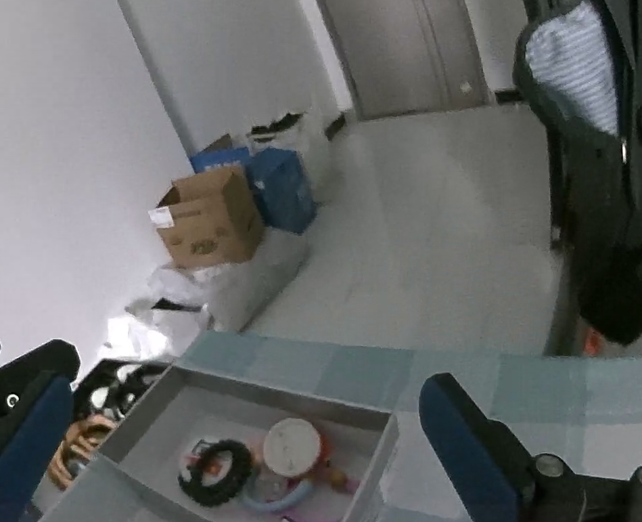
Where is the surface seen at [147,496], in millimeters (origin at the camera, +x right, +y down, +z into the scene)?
(-113, 165, 238)

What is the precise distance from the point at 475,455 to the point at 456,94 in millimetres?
2474

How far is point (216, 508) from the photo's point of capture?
0.245 meters

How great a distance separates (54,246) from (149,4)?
3.002 feet

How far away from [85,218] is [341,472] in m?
1.032

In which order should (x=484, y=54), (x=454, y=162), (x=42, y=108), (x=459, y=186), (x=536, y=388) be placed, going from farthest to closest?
(x=484, y=54) → (x=454, y=162) → (x=459, y=186) → (x=42, y=108) → (x=536, y=388)

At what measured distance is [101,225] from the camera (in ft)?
3.439

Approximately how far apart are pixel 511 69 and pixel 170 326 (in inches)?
84.00

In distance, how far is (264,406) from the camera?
279 millimetres

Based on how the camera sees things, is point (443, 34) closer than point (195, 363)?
No

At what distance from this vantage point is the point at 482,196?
1.346m

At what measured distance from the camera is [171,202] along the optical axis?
3.914 feet

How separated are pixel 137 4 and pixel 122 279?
3.082 ft

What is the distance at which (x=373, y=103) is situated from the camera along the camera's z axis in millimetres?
2455

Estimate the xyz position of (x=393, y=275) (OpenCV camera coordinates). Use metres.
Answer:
(0.201, 0.039, 1.142)

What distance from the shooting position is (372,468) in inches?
7.57

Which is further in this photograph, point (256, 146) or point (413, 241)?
point (256, 146)

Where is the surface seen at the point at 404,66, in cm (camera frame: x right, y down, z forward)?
(52.9, -112.3, 223.8)

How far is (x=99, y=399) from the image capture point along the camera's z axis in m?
0.923

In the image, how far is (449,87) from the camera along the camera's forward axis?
220.0 cm

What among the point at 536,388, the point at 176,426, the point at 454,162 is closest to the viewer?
the point at 536,388

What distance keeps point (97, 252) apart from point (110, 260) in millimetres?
49

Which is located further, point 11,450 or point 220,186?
point 220,186
